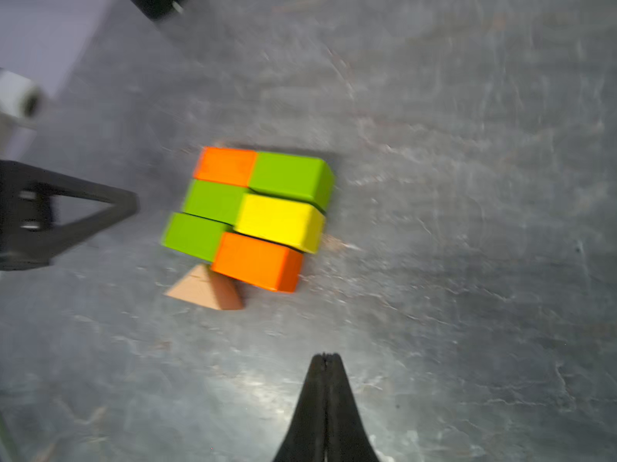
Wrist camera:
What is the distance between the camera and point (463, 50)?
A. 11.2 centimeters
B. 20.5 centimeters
B
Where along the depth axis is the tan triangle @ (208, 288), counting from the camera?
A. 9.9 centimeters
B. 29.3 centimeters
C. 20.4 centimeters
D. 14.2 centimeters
C
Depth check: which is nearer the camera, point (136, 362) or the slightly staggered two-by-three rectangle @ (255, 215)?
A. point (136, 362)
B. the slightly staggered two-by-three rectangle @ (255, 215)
B
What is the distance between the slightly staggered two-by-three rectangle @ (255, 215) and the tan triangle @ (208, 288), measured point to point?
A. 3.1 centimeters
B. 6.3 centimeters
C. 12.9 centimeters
B
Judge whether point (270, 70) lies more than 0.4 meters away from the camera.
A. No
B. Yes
A
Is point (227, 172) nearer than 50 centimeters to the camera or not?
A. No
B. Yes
B
